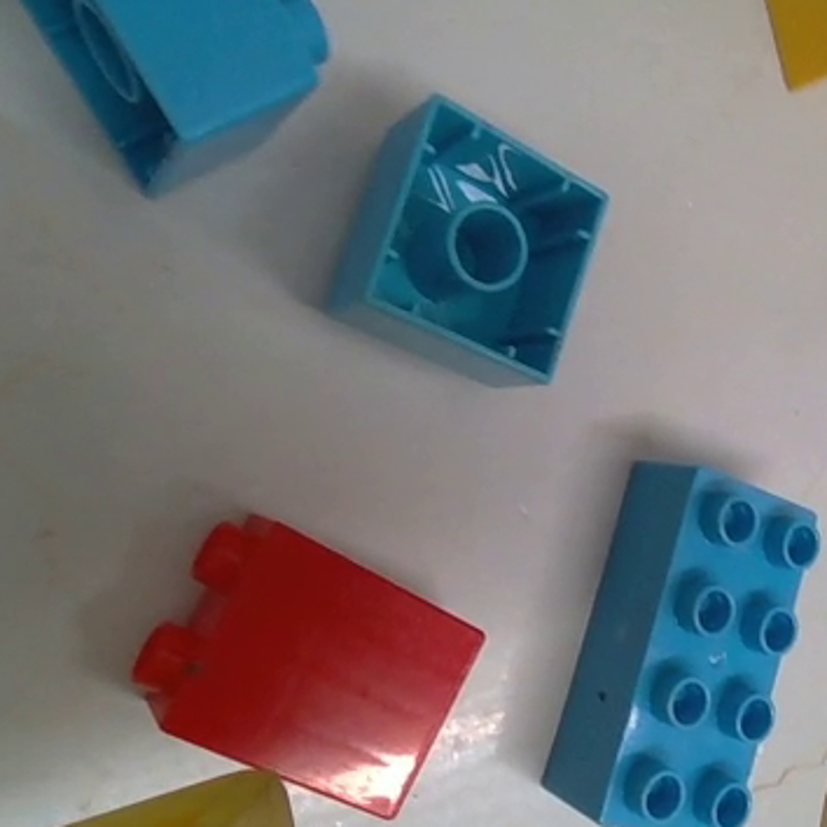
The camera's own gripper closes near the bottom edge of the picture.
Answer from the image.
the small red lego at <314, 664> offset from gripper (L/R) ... left by 3 cm
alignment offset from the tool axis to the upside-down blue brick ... left by 1 cm / up by 4 cm
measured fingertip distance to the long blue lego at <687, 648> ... 7 cm
